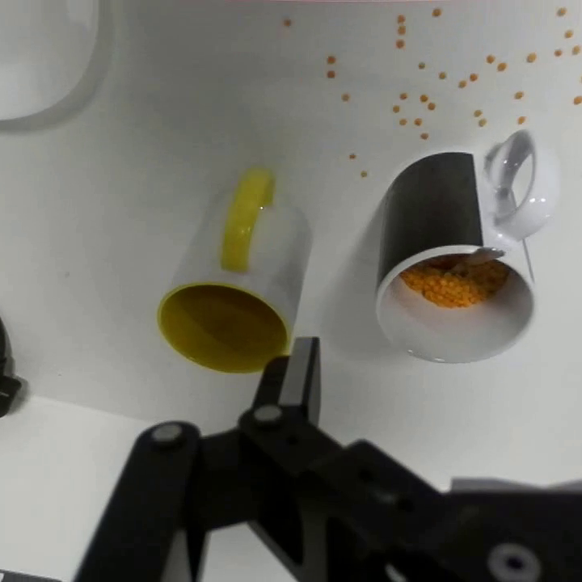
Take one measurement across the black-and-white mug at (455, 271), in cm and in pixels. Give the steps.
Real size ~ 13.0 cm
Opposite edges: (436, 360), (481, 155)
Apparent size = sqrt((481 - 436)**2 + (360 - 155)**2) = 210 px
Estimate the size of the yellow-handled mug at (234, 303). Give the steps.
Real size ~ 11.9 cm
Opposite edges: (203, 366), (285, 206)
Apparent size = sqrt((285 - 203)**2 + (366 - 206)**2) = 180 px
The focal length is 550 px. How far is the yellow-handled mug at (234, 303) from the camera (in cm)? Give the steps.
Depth = focal length * real size / apparent size = 550 * 11.9 / 180 = 36.4 cm
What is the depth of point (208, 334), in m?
0.35
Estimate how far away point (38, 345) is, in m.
0.52
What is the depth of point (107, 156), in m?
0.37
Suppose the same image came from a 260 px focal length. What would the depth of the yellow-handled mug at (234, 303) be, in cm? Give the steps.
Depth = focal length * real size / apparent size = 260 * 11.9 / 180 = 17.2 cm
